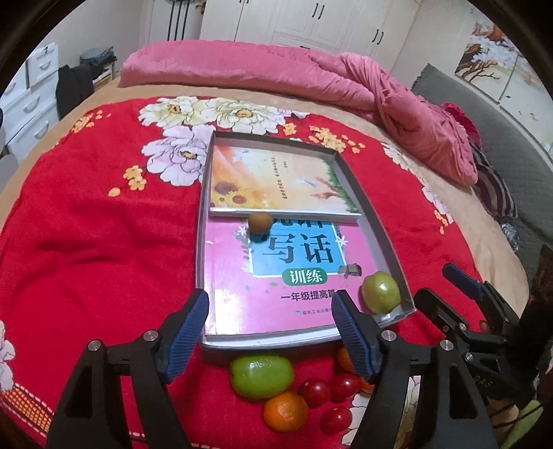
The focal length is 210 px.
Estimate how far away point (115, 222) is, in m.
0.192
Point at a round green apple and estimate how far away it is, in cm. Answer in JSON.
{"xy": [381, 292], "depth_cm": 19.2}
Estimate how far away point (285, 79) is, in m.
0.532
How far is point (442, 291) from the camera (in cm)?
25.9
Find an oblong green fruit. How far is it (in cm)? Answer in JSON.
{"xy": [262, 376], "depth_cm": 13.4}
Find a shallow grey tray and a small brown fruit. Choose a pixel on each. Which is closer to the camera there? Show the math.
Shallow grey tray: pixel (376, 222), depth ≈ 27.0 cm
Small brown fruit: pixel (261, 222), depth ≈ 22.5 cm
Comparison: 22.5 < 27.0
Closer to the camera: small brown fruit
